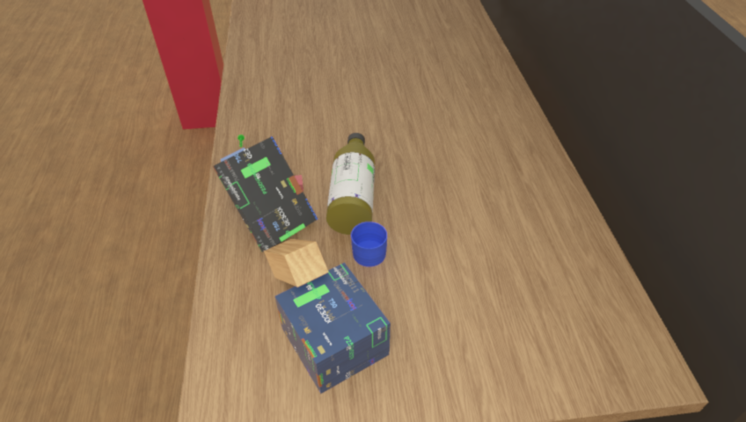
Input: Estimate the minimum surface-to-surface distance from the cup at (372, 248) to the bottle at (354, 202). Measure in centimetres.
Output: 1 cm
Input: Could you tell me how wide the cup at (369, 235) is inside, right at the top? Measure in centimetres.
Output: 5 cm
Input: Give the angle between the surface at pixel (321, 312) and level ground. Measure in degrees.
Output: 0°
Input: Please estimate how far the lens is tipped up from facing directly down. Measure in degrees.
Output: 44°
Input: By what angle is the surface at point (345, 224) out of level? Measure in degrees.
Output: 90°
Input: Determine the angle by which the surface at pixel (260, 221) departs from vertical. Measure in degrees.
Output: 44°
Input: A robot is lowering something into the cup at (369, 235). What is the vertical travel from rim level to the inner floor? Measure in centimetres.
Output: 4 cm
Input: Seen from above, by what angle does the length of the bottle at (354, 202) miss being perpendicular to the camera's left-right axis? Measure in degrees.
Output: 2°
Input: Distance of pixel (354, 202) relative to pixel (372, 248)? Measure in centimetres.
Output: 7 cm
